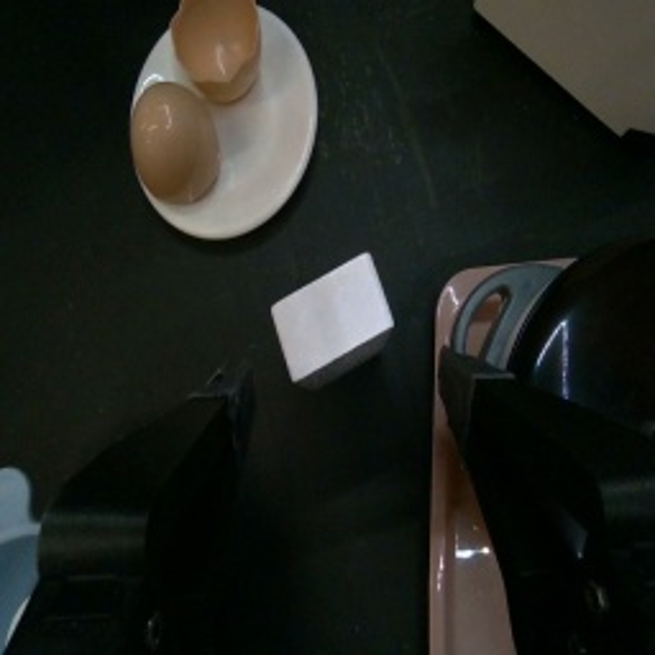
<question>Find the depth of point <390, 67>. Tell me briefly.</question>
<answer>Maybe 209 millimeters.</answer>
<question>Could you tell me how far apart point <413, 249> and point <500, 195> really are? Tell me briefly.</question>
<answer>Straight line: 47 millimeters.</answer>
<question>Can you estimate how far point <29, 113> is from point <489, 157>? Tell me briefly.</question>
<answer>Close to 249 millimeters.</answer>
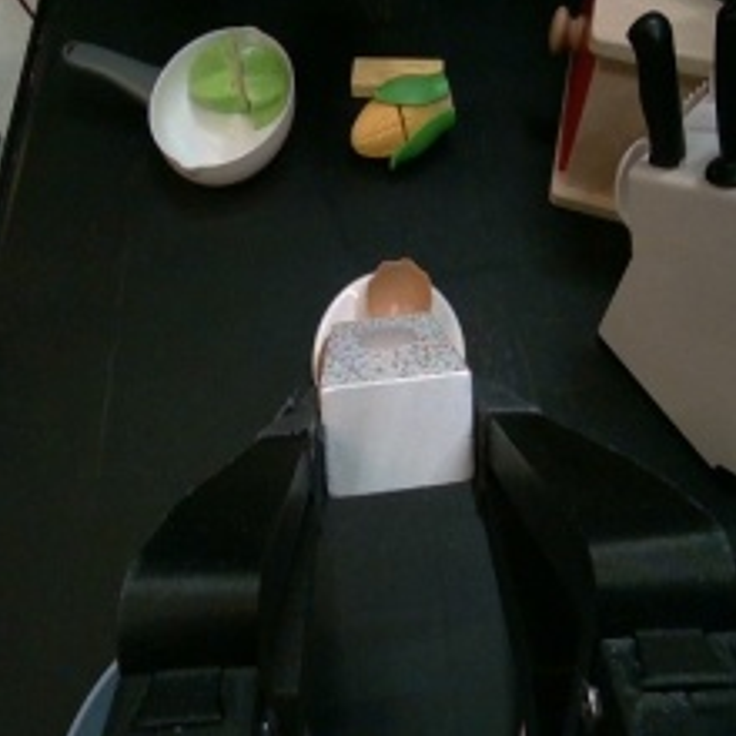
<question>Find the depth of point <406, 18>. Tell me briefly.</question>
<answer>Maybe 461 millimeters.</answer>
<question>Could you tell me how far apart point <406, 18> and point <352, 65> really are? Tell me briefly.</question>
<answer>Straight line: 66 millimeters.</answer>
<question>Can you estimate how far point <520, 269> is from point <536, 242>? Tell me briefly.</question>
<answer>Close to 21 millimeters.</answer>
